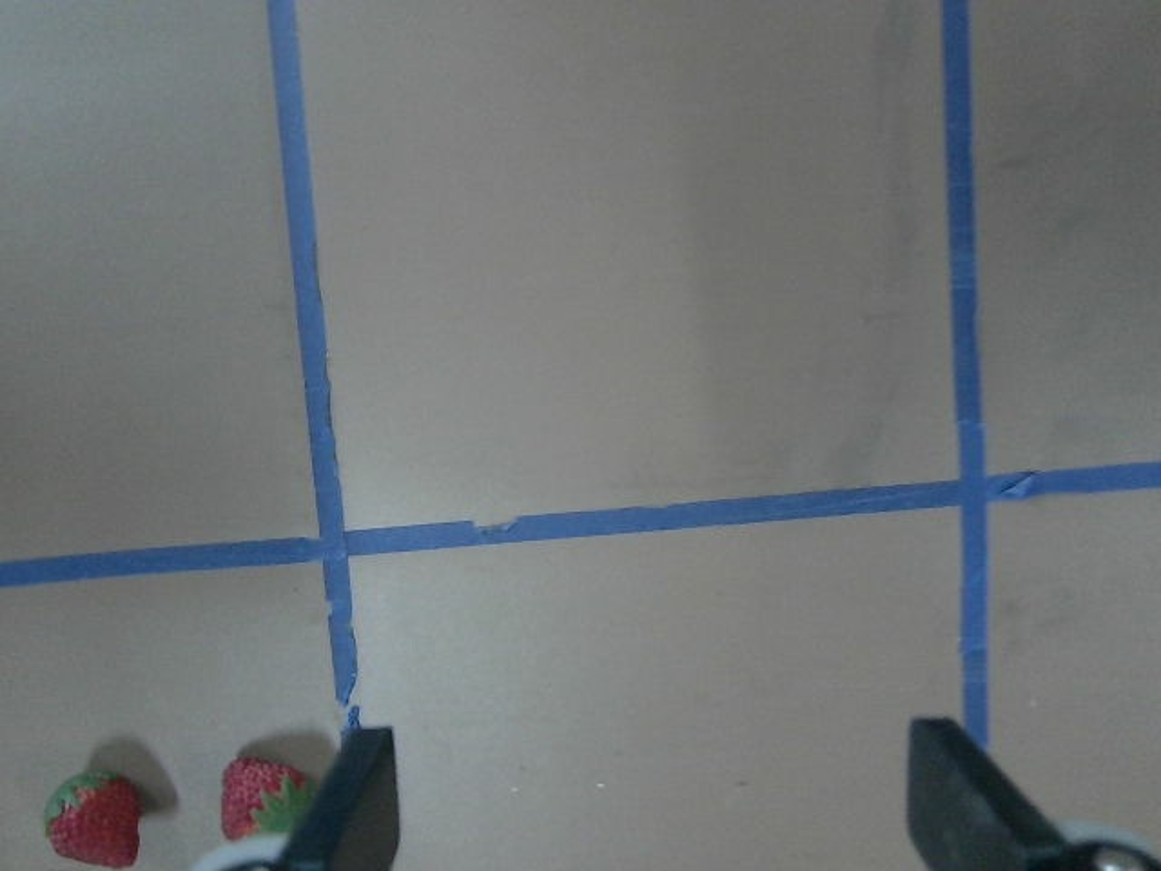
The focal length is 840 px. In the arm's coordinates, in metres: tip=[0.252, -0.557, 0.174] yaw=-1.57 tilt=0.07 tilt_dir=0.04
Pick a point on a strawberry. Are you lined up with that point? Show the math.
Strawberry: pixel (95, 808)
Where the gripper would land: (621, 575)
Error right in the image ≈ -0.195 m
Error up in the image ≈ -0.078 m
Image right, in the arm's axes = (cos(yaw), sin(yaw)) = (cos(-1.57), sin(-1.57)) = (0.001, -1.000)
Image up, in the arm's axes = (-sin(yaw), cos(yaw)) = (1.000, 0.001)
Move = error right × image right + error up × image up = -0.195 × (0.001, -1.000) + (-0.078) × (1.000, 0.001) = (-0.078, 0.195) m
Target = tip + move = (0.252, -0.557) + (-0.078, 0.195) = (0.174, -0.362) m
Length of the move = √((-0.078)² + 0.195²) = 0.210 m
Lined up (within 0.02 m)? 0.210 ≥ 0.02, so no
